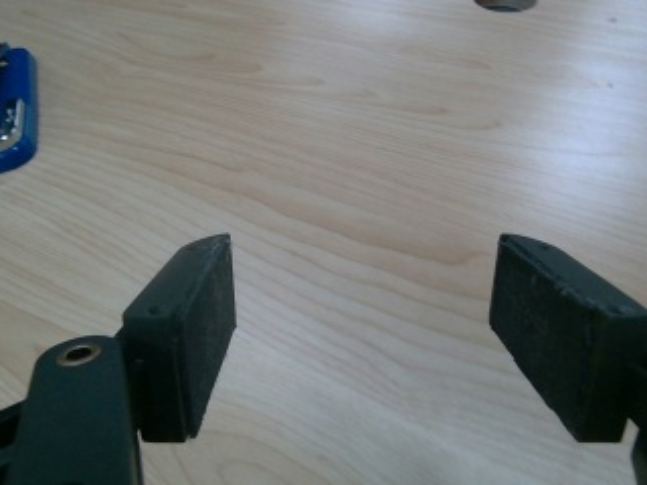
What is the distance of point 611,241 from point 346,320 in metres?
0.129

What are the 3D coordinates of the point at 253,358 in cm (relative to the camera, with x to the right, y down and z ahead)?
(-2.8, 4.7, 17.9)

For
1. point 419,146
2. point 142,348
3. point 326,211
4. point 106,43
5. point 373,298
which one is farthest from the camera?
point 106,43

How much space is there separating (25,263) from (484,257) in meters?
0.222

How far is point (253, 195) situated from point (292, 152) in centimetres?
3.8

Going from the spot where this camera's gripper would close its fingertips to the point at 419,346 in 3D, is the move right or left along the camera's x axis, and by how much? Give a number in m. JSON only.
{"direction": "right", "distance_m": 0.028}

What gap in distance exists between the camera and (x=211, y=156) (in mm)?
257

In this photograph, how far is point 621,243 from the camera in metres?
0.199

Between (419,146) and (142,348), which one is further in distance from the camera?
(419,146)

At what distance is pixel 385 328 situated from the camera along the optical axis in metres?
0.182

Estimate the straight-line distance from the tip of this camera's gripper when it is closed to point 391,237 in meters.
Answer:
0.102

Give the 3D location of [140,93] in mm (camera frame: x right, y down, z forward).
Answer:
(-126, -102, 302)

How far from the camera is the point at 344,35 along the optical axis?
1.087 feet

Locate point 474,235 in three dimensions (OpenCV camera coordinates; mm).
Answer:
(72, -3, 209)

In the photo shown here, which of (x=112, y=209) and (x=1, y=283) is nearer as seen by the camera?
(x=1, y=283)

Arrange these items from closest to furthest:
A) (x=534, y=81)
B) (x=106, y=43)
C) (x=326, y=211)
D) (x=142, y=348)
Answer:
1. (x=142, y=348)
2. (x=326, y=211)
3. (x=534, y=81)
4. (x=106, y=43)

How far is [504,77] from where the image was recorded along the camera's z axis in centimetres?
28.5

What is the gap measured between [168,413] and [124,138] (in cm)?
24.5

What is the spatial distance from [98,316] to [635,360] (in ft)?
0.650

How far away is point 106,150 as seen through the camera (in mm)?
268

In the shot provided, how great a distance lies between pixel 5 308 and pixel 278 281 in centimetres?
12.7

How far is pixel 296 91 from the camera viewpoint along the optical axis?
0.291 meters

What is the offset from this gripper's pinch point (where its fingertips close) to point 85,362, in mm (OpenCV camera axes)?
(-44, 11, -50)

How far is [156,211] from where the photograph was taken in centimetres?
23.4

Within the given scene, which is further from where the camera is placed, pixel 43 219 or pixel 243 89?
pixel 243 89

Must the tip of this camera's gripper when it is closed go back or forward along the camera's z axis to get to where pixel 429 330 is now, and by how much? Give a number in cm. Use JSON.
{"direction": "forward", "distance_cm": 6.8}

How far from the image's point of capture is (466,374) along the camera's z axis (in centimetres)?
16.8
